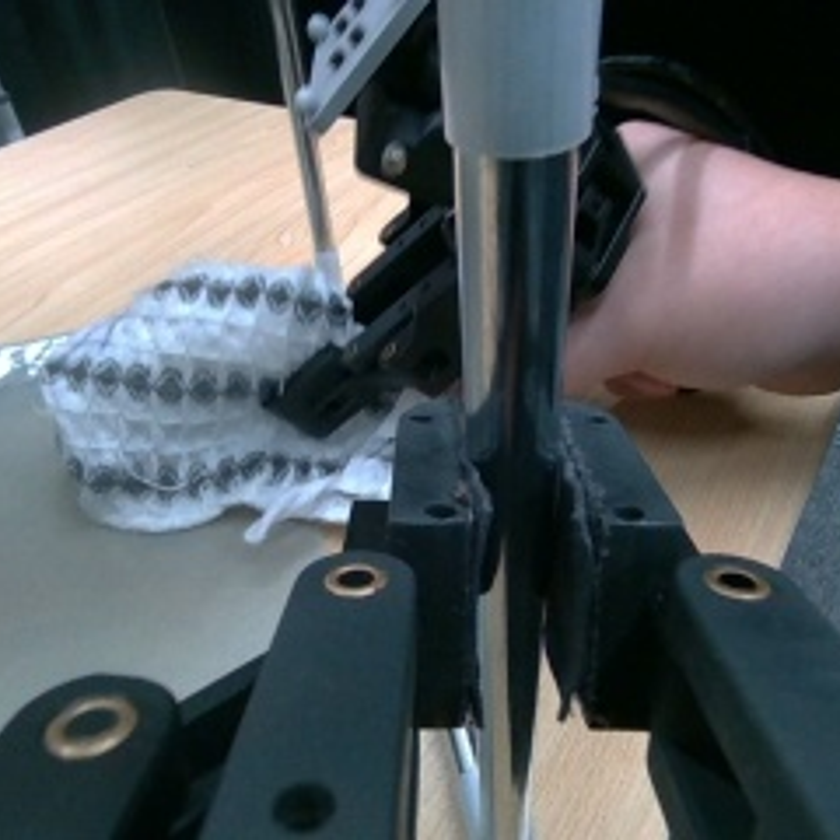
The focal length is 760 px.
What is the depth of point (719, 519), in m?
0.246
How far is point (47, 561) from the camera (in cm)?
25.1
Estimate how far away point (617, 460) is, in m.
0.092
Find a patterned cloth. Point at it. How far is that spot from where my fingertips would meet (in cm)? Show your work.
Where the fingertips would meet: at (495, 434), depth ≈ 11.2 cm
Patterned cloth: at (183, 397), depth ≈ 24.7 cm
Forward = object depth − fingertip depth = 24.7 − 11.2 = 13.5 cm
Right of the fingertips ≈ -8.9 cm
Down from the fingertips ≈ -1.0 cm
Distance = √(forward² + right² + down²) = √(13.5² + (-8.9)² + (-1.0)²) = 16.2 cm
